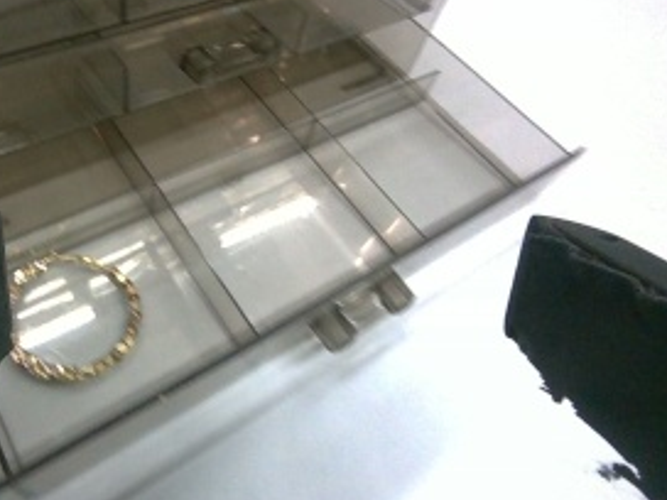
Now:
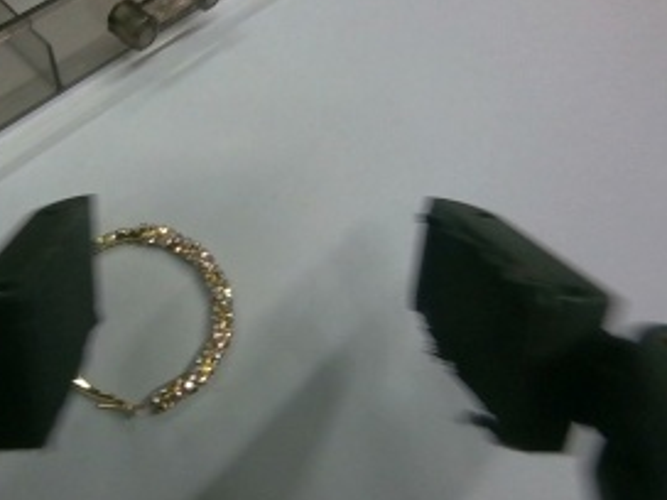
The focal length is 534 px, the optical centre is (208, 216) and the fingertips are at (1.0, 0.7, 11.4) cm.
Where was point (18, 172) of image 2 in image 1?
[211, 451]
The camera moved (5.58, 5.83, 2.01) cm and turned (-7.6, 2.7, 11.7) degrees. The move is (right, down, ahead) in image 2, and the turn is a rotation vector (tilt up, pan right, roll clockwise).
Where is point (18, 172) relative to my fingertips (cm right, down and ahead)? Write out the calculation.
Match in image 1: (211, 451)
Lens distortion: small
Without the rotation = (211, 451) rotated by (7.6, -2.7, -11.7) degrees = (225, 368)
Parallax in x = 225 − 18 = 207 px
Pixels from centre = 225 − 208 = 17 px
Depth = (focal length × move right − pixels from centre × move ahead) ÷ parallax = (534 × 5.58 − 17 × 2.01) ÷ 207 = (2979.72 − 34.17) ÷ 207 = 2945.55 ÷ 207 = 14.2 cm
Right of the camera = (x − centre x) × depth ÷ focal length = (18 − 208) × 14.2 ÷ 534 = -5.1 cm
Down from the camera = (y − centre y) × depth ÷ focal length = (172 − 216) × 14.2 ÷ 534 = -1.2 cm
Offset = (right, down, depth) − fingertips = (-5.1, -1.2, 14.2) − (1.0, 0.7, 11.4) = (-6.1, -1.9, 2.8) cm
Between the fingers? no
